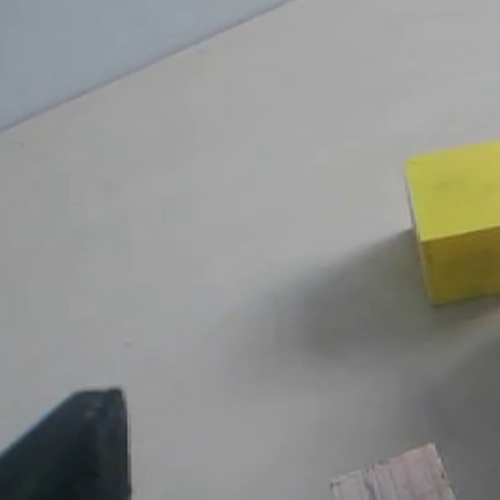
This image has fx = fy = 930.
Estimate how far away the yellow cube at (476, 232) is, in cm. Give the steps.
True size ≈ 8.1 cm
Endpoints: (461, 146), (487, 292)
Apparent size = √((487 − 461)² + (292 − 146)²) = 148 px
Depth = focal length × true size / apparent size = 930 × 8.1 / 148 = 50.9 cm
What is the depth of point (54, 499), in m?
0.091
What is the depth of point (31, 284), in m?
0.579
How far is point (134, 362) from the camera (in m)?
0.529
